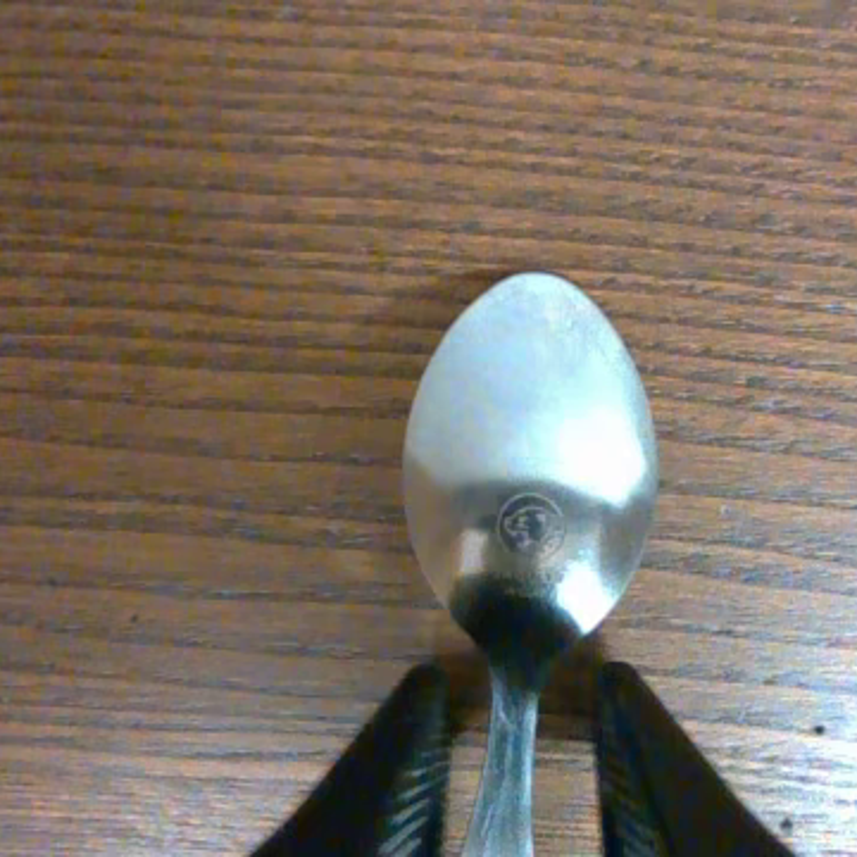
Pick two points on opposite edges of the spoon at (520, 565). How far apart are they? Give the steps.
True size ≈ 2.5 cm
Opposite edges: (422, 565), (636, 565)
Size in the image = 636 - 422 = 214 px
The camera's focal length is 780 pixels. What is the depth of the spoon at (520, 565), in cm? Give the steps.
Depth = focal length · true size / size in the image = 780 · 2.5 / 214 = 9.1 cm
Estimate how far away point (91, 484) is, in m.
0.097
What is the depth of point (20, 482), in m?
0.097
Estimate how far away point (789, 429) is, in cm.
9.5
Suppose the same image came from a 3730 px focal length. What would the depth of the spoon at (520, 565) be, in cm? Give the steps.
Depth = focal length · true size / size in the image = 3730 · 2.5 / 214 = 43.6 cm
